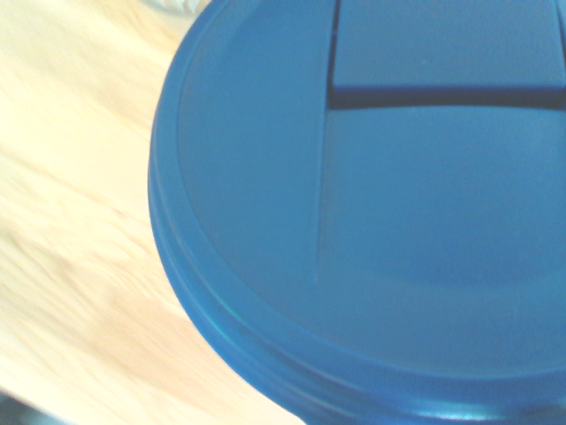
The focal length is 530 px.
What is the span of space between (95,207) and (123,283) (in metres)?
0.057

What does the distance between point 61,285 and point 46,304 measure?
0.053ft

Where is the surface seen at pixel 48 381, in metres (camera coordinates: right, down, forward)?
(-0.164, 0.121, 0.377)

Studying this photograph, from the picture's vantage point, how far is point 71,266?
0.377 m

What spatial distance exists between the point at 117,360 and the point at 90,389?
0.026 m

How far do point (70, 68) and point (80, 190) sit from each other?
8.3cm

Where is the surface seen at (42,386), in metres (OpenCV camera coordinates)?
(-0.168, 0.124, 0.377)

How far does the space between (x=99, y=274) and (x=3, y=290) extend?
63 millimetres

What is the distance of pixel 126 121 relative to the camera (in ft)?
1.219

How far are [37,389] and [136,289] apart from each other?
0.096 m

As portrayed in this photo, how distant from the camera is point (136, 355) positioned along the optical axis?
0.384 m

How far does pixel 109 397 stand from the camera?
0.383 metres

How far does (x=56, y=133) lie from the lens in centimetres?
36.9

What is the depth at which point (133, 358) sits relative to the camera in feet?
1.259

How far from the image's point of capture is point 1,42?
1.191 ft

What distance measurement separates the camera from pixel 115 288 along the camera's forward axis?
38.0 centimetres

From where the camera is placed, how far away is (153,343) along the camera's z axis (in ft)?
1.258

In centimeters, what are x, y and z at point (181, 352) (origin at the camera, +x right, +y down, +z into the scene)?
(-7.3, 10.3, 38.4)
